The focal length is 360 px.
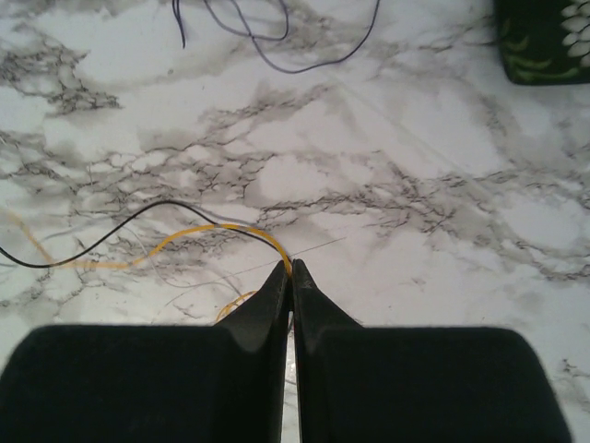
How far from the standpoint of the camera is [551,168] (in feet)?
1.108

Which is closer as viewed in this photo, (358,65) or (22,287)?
(358,65)

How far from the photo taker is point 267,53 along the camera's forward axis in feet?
1.081

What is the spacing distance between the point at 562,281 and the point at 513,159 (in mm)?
129

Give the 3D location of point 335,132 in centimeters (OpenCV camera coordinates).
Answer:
(3.5, -8.4, 33.6)

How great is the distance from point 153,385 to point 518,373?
3.1 cm

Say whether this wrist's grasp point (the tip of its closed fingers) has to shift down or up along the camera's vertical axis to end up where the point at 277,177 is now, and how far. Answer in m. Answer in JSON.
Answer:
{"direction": "up", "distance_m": 0.061}

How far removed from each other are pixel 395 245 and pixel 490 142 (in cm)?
13.1

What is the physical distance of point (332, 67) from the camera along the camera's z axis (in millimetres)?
330

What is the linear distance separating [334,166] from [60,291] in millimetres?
293

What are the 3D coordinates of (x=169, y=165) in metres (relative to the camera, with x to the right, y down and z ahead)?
(-0.120, -0.054, 0.340)

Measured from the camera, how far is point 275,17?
1.071 feet

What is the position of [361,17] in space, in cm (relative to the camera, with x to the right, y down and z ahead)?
(5.9, -18.7, 32.6)

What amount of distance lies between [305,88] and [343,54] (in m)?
0.046

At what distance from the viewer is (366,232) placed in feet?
1.130

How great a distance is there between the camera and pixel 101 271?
13.77 inches

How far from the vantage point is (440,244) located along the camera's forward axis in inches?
13.58

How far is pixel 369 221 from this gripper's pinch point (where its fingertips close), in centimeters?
20.9

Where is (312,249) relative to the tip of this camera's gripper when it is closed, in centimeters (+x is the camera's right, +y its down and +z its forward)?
(2.0, 0.7, 19.7)

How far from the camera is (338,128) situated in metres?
0.336

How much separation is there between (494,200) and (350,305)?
0.169m

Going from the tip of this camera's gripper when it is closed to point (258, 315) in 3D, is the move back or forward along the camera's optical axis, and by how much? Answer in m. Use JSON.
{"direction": "back", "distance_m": 0.062}

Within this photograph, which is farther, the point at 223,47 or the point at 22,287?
the point at 22,287

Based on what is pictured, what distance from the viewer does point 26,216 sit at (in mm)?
345
